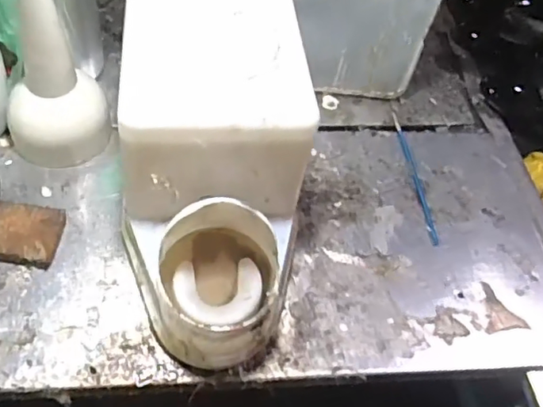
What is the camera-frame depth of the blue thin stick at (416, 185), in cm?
52.7
